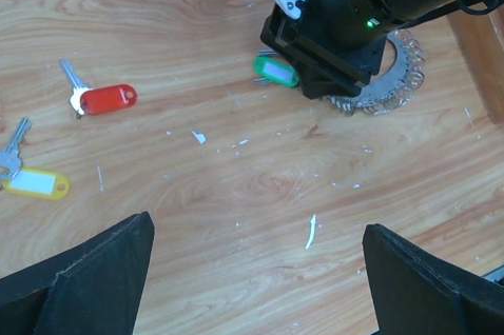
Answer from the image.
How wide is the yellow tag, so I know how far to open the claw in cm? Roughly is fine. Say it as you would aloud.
Two centimetres
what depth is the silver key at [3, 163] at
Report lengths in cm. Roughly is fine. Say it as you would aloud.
Thirty-two centimetres
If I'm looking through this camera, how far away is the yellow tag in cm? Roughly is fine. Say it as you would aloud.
Thirty-two centimetres
